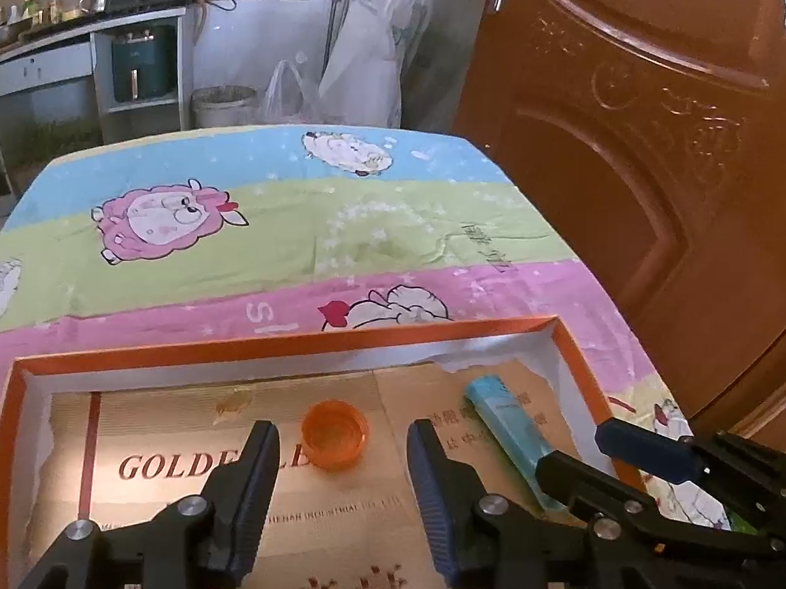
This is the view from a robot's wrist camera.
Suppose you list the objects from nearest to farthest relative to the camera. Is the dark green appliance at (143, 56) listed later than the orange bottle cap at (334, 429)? yes
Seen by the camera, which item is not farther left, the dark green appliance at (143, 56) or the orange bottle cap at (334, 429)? the orange bottle cap
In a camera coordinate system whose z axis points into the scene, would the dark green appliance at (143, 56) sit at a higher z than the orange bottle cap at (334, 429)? yes
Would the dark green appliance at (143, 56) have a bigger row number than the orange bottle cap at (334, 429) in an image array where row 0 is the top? no
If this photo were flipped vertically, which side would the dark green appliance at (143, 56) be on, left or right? left
